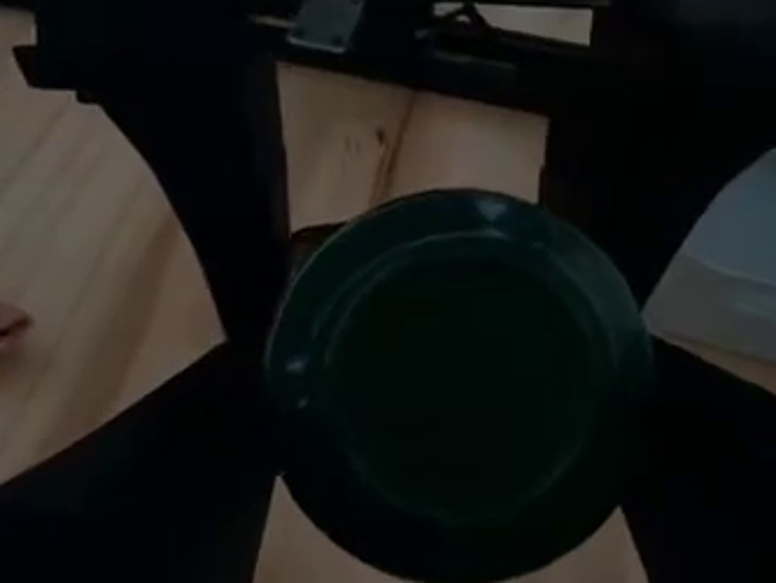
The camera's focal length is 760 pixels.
Quick one: depth of the green lid at pixel (x=460, y=376)? A rough figure will do.
0.08 meters
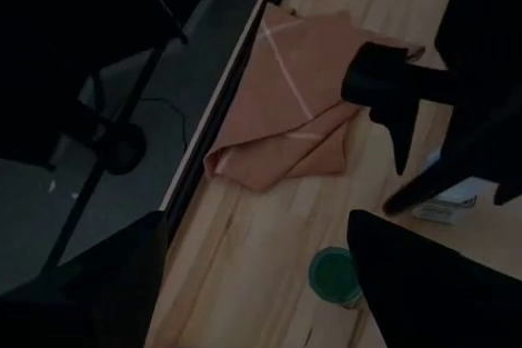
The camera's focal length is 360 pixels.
Quick one: depth of the green lid? A rough figure will do.
0.29 meters
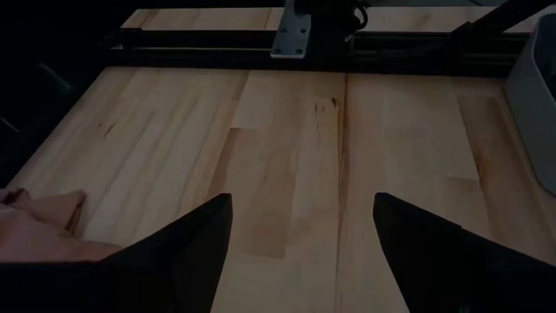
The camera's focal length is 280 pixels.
Quick one: depth of the black frame rail at pixel (x=217, y=39)? A rough figure will do.
0.46 meters
